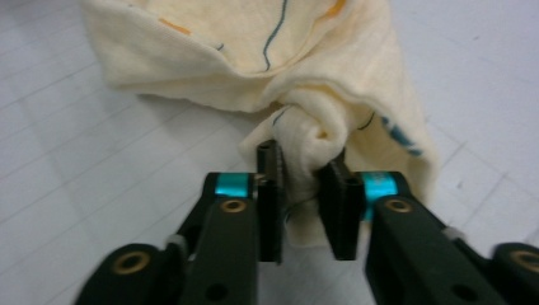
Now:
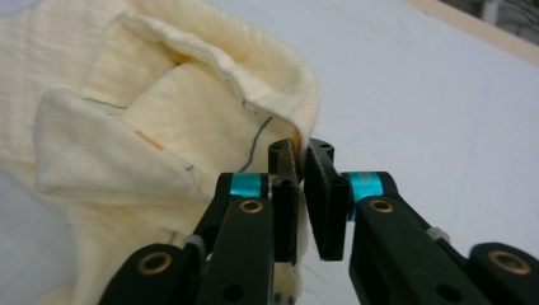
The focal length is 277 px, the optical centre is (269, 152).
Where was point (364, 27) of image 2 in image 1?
out of view
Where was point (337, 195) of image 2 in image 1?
on the gripper
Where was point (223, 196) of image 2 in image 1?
on the gripper
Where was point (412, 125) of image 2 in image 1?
out of view
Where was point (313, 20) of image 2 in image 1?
out of view
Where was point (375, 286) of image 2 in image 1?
on the gripper
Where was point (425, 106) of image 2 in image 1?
out of view
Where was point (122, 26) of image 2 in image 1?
out of view
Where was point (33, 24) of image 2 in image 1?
out of view
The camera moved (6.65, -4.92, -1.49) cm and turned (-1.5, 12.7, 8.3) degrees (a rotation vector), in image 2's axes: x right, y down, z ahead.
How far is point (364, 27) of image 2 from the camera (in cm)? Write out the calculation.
Match in image 1: out of view, so can't triangulate
Depth ≈ 24.8 cm
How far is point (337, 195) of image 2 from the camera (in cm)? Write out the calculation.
Match in image 1: it moves with the camera, so can't triangulate
Depth ≈ 7.7 cm
